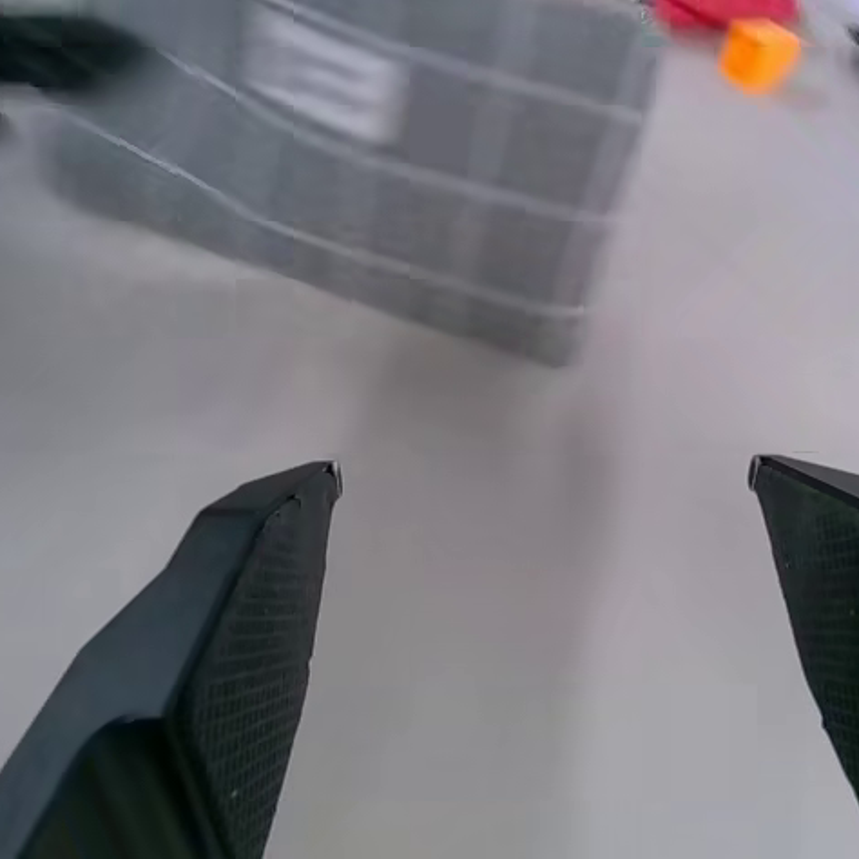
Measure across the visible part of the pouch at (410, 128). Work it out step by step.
Actual span ≈ 16.5 cm
Opposite edges: (151, 52), (617, 190)
Span in pixels = √((617 - 151)² + (190 - 52)²) = 486 px
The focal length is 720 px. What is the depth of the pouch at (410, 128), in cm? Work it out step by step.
Distance from the camera = focal length · actual span / span in pixels = 720 · 16.5 / 486 = 24.4 cm
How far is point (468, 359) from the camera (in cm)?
27.4
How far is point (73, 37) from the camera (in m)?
0.233
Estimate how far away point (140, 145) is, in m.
0.274
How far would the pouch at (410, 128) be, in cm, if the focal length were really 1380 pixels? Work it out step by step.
Distance from the camera = focal length · actual span / span in pixels = 1380 · 16.5 / 486 = 46.9 cm
